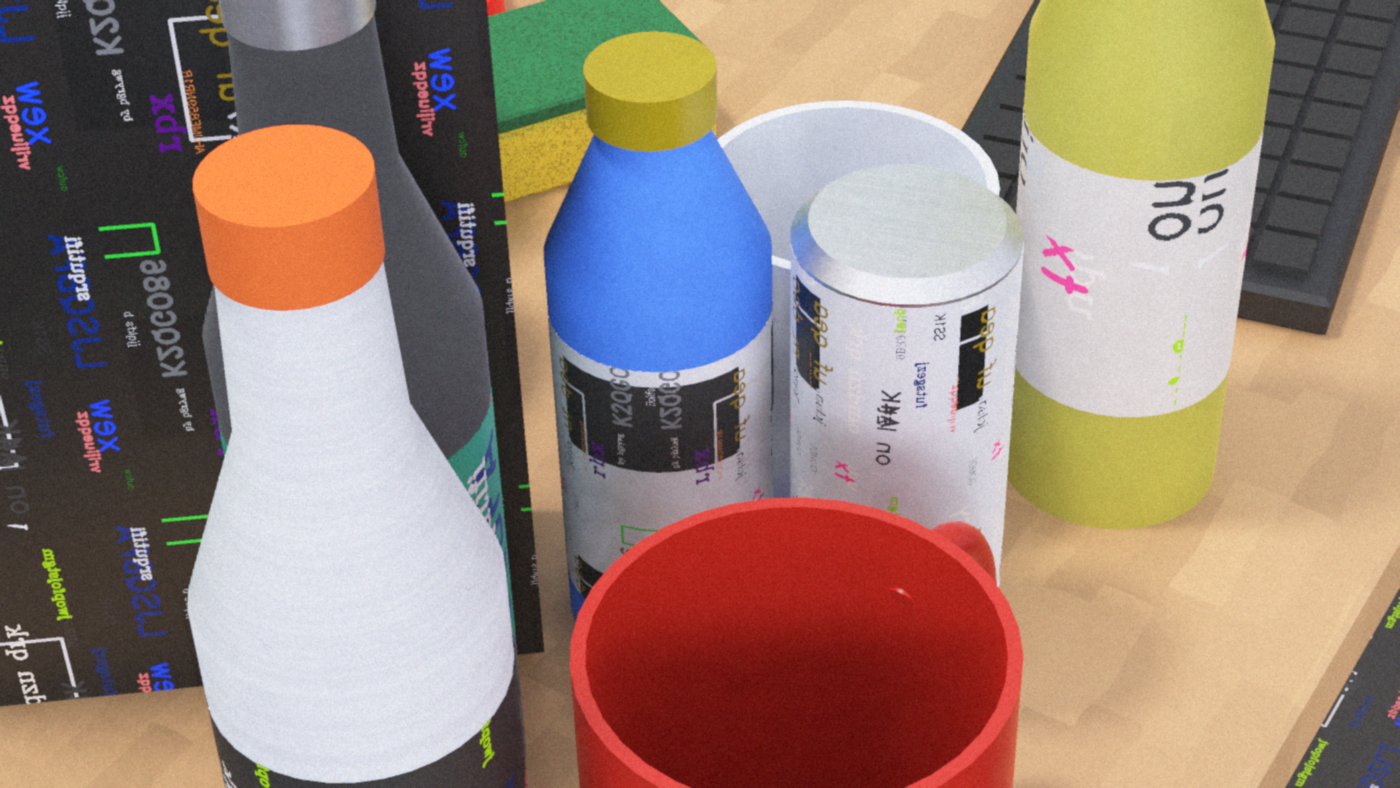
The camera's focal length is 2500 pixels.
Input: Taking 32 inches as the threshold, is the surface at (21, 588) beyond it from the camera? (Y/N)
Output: N
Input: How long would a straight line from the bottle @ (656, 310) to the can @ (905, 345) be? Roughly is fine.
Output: About 2 inches.
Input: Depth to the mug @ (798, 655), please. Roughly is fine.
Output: Its depth is about 22 inches.
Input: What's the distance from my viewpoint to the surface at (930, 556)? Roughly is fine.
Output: The camera is 20 inches from the surface at (930, 556).
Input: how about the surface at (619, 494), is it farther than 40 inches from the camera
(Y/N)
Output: N
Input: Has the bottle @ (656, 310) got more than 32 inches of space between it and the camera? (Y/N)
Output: N
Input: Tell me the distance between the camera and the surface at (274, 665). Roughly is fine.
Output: The depth is 18 inches.
